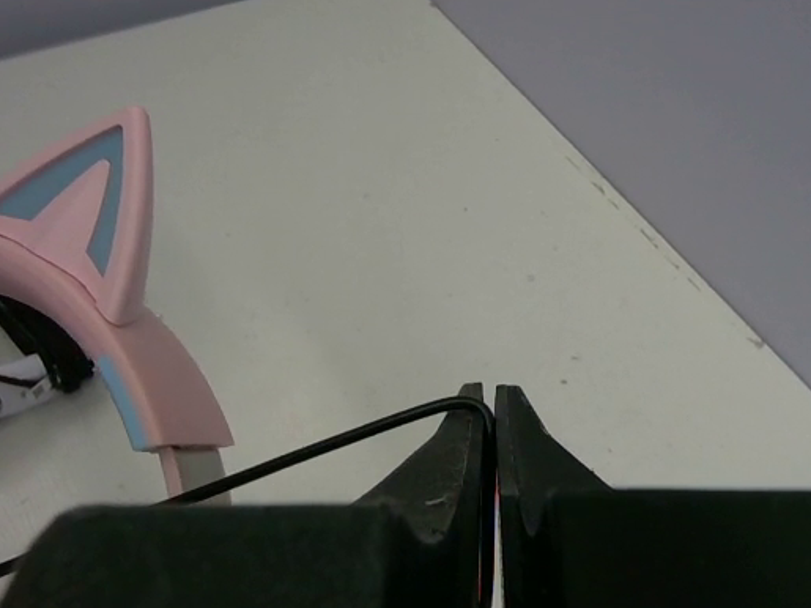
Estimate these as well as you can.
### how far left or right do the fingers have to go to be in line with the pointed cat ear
3.7 inches to the left.

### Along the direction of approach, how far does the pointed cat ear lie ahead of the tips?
1.1 inches.

